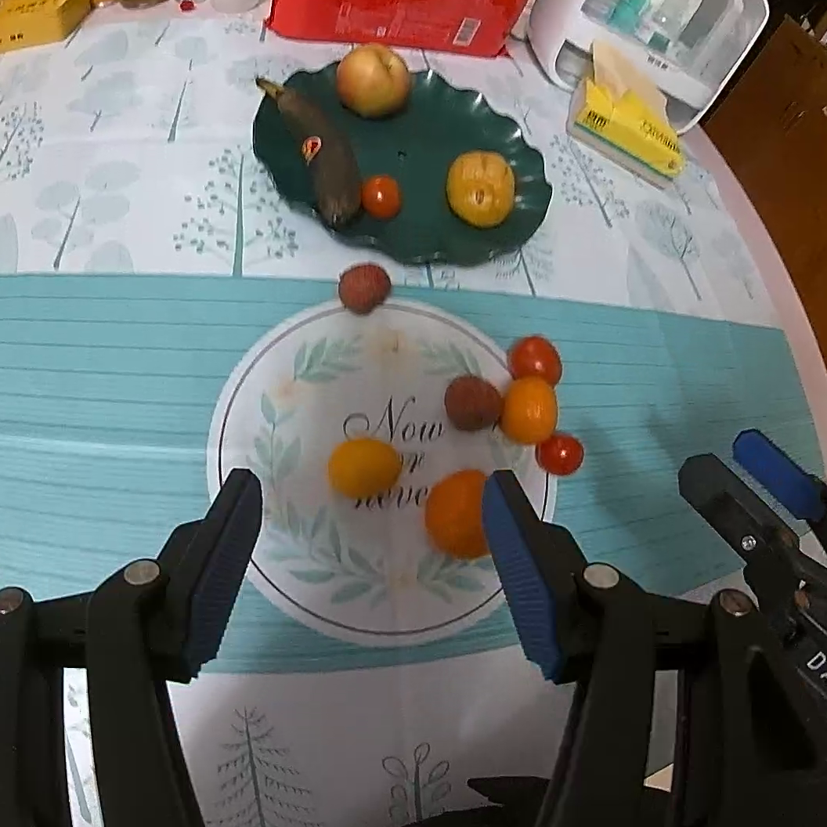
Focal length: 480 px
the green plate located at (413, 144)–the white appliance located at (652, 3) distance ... 43.2 centimetres
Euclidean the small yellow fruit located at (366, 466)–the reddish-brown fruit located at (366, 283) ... 10.7 centimetres
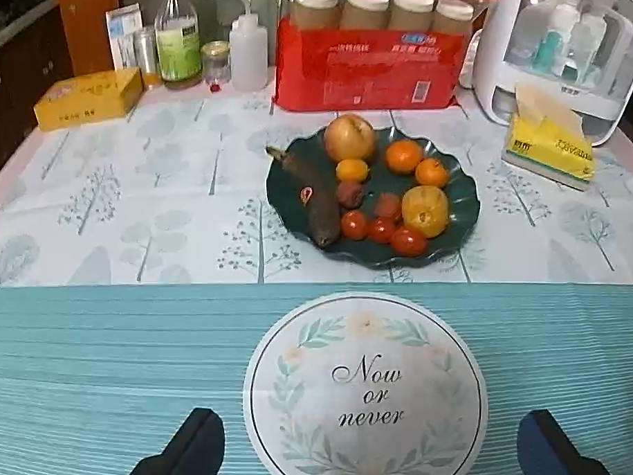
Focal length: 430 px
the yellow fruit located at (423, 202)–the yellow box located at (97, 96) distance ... 54.1 centimetres
